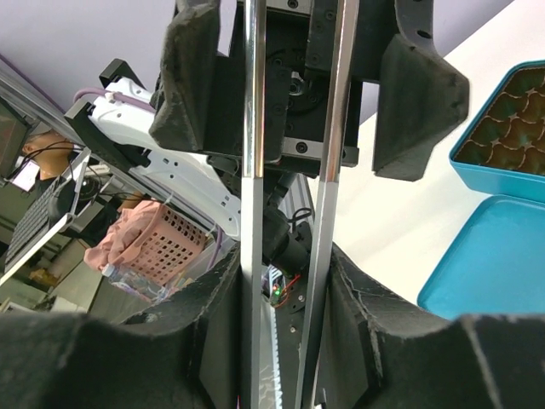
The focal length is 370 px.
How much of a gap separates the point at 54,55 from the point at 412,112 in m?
0.84

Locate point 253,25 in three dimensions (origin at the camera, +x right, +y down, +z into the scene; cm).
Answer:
(-0.6, -5.6, 11.5)

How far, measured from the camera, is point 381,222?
0.60m

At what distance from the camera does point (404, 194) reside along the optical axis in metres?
0.60

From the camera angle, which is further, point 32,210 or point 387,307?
point 32,210

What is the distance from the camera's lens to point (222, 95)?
7.02 inches

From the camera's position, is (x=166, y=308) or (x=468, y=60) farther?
(x=468, y=60)

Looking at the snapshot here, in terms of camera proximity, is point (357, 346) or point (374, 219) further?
point (374, 219)

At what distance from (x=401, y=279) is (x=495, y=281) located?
0.410ft

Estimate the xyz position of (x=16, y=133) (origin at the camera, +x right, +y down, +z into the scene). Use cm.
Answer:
(-50.5, -14.1, 74.7)

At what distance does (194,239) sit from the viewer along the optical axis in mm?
1021

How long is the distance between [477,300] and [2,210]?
5540mm

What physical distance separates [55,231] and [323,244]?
78.7cm

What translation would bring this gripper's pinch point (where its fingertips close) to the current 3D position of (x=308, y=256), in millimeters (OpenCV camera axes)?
(61, 77, 513)

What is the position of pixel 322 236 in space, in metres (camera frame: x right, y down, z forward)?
(0.015, 0.010, 0.110)

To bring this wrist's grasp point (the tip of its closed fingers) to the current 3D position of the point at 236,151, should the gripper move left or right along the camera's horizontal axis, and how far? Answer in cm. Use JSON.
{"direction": "left", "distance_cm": 2.2}

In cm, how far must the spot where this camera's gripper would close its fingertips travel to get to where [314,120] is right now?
8.2

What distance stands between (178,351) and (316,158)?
14.6cm

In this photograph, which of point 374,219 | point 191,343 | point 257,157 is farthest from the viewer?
point 374,219

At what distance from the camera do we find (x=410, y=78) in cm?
13.4

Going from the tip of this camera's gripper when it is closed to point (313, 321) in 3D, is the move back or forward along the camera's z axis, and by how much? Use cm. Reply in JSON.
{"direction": "back", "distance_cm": 3.5}

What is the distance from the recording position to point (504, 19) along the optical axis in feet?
2.21

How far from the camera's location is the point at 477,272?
1.405 ft

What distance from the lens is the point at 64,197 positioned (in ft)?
2.54

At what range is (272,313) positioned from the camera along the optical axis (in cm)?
65.8

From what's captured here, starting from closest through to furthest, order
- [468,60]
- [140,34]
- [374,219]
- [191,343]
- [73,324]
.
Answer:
[73,324] < [191,343] < [374,219] < [468,60] < [140,34]

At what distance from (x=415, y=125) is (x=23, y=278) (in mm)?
6754
